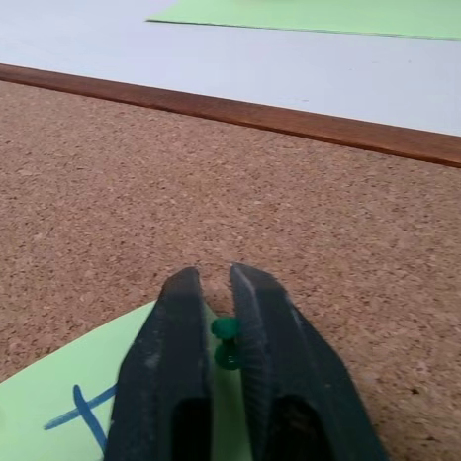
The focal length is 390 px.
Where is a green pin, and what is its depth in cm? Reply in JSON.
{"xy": [224, 342], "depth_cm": 9.2}
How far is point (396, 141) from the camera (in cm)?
15.2
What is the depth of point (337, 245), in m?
0.12
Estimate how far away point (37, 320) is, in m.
0.11
